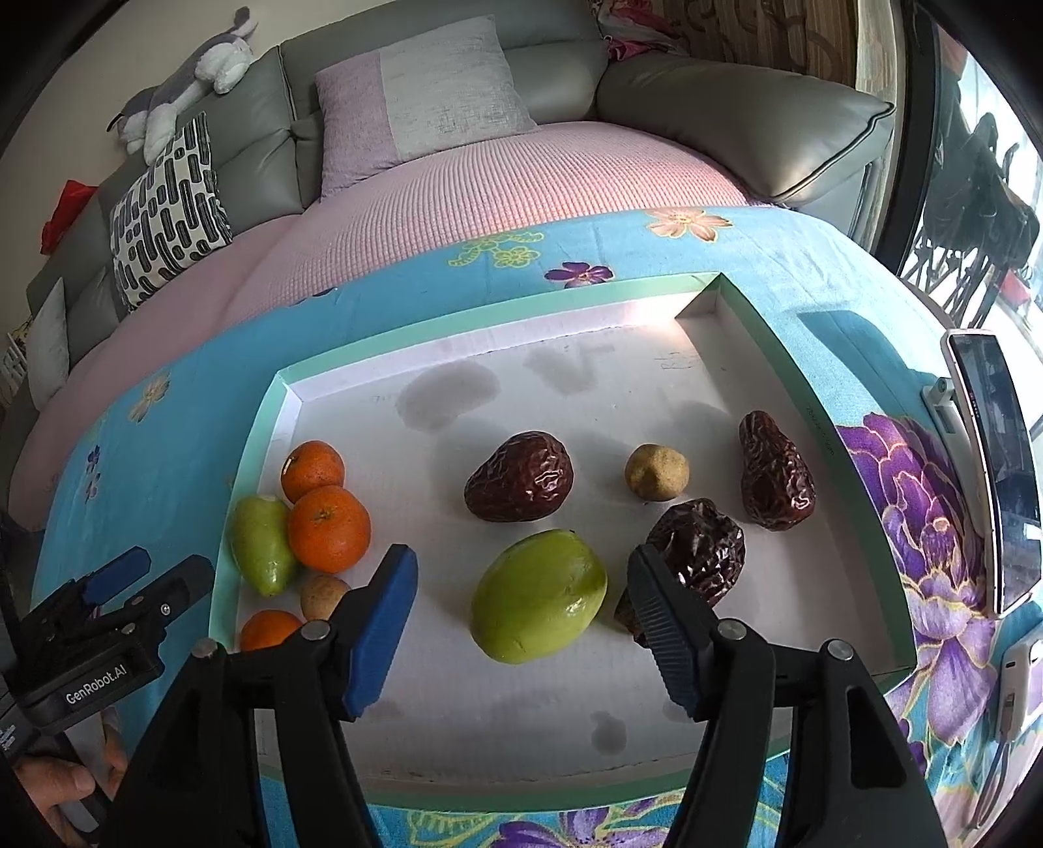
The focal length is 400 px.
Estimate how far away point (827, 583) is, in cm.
12.6
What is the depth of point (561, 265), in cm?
27.8
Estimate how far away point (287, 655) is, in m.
0.063
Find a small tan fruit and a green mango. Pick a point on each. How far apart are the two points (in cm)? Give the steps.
Small tan fruit: pixel (657, 472), depth ≈ 14.9 cm
Green mango: pixel (541, 593), depth ≈ 11.8 cm
Gap across the image ≈ 5.9 cm
Depth gap = 14.9 - 11.8 = 3.1 cm
Distance = sqrt(gap across the image^2 + depth gap^2) = sqrt(5.9^2 + 3.1^2) = 6.7 cm
